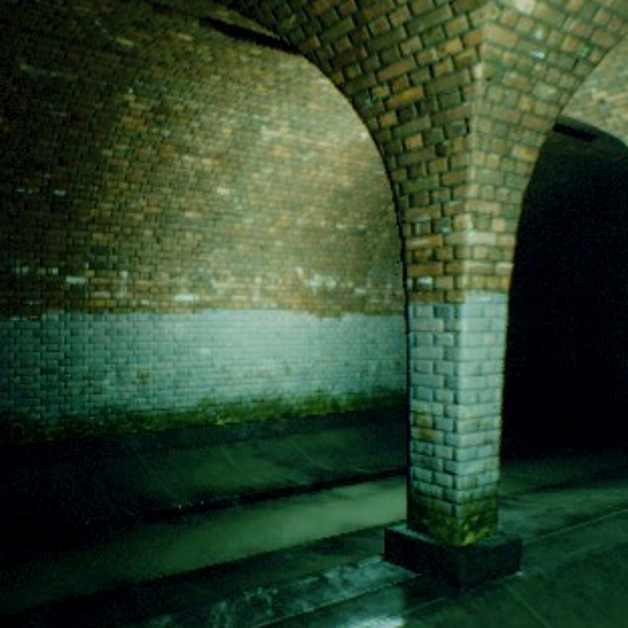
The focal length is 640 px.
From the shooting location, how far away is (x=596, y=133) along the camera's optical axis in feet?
33.6

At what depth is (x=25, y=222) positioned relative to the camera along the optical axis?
7032 millimetres

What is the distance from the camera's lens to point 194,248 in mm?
8678

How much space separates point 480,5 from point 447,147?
0.80 metres

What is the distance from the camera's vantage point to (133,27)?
18.3ft

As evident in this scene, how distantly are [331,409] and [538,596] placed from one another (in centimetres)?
634

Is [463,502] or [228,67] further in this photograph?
[228,67]

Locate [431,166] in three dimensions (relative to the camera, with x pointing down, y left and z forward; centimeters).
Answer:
(-93, -70, 443)

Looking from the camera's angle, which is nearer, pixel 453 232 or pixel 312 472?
pixel 453 232

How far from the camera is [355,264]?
10.8 meters

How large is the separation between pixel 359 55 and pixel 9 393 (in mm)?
5271

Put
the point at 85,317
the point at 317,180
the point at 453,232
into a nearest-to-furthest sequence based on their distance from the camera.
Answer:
1. the point at 453,232
2. the point at 85,317
3. the point at 317,180

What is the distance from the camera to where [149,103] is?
7081 millimetres

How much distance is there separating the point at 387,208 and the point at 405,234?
6246 millimetres

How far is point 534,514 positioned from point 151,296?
5.04 meters

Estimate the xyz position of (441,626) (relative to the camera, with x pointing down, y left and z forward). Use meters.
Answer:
(1.79, -0.70, 3.76)

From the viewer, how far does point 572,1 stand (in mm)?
4193

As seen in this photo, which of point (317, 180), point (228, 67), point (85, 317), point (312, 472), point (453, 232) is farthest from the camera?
point (317, 180)

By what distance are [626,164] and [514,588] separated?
30.5 ft

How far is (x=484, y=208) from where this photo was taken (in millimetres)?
4391

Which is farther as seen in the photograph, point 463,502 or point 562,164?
point 562,164

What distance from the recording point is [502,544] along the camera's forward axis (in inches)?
177

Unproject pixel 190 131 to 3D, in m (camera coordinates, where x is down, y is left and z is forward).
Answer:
(-2.16, 1.52, 7.70)
